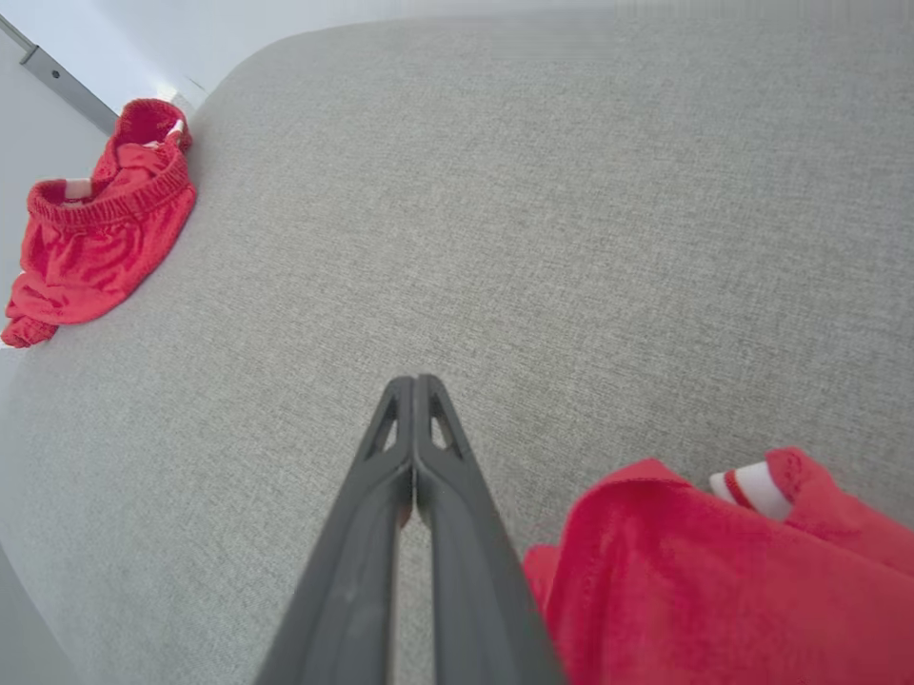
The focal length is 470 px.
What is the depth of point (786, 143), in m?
0.170
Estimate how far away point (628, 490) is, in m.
0.118
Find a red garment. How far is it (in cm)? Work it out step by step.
Pixel: (108, 220)
Edge pixels: (52, 180), (139, 282)
Size in pixels = sqrt((139 - 52)^2 + (282 - 180)^2) = 134 px
Real size: about 8.7 cm
Depth = focal length * real size / size in pixels = 470 * 8.7 / 134 = 30.5 cm
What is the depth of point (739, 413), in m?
0.141
